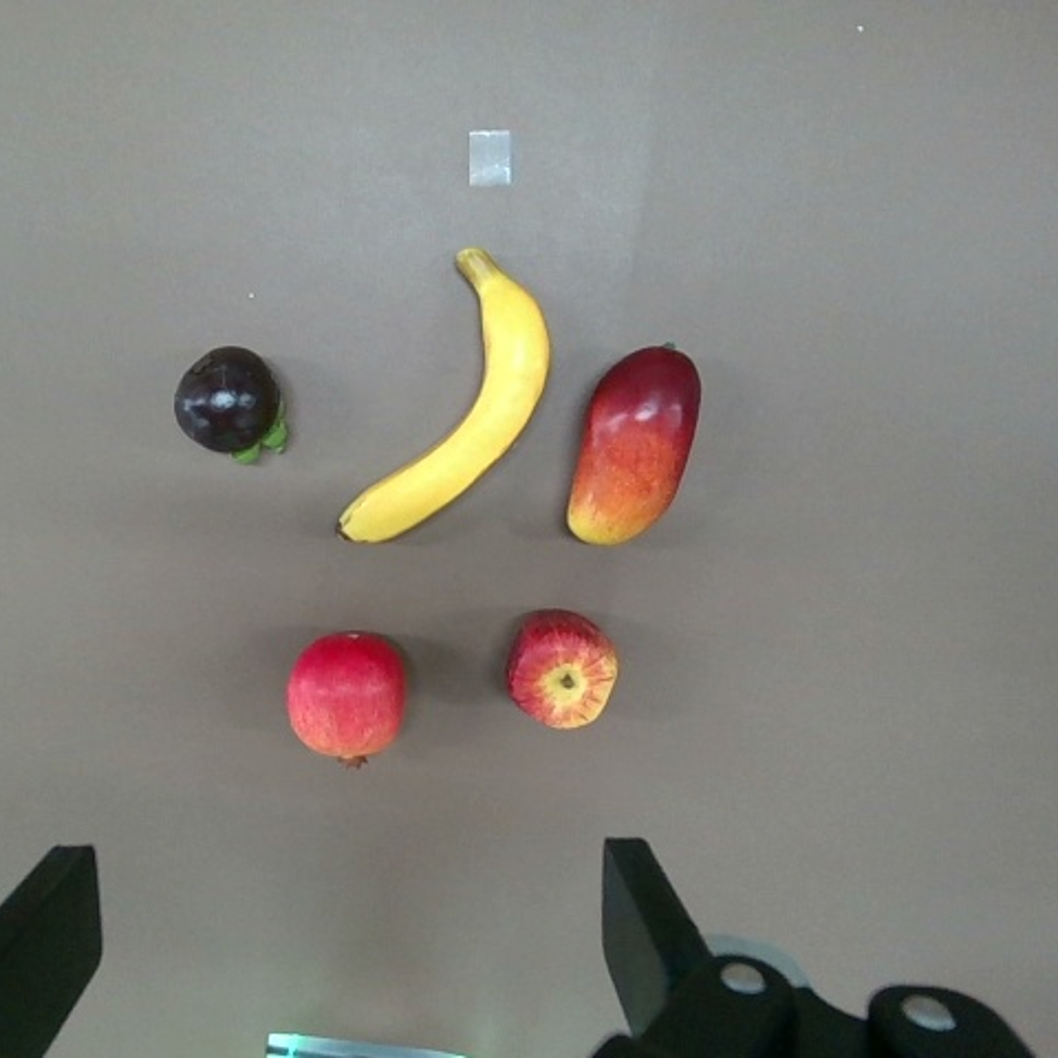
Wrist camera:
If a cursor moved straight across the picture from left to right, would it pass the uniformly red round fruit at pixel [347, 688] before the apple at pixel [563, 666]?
Yes.
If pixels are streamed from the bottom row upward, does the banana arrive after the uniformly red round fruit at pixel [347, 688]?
Yes.
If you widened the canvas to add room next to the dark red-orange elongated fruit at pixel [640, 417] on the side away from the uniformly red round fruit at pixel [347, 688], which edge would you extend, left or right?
Right.
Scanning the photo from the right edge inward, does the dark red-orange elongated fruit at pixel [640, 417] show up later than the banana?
No.
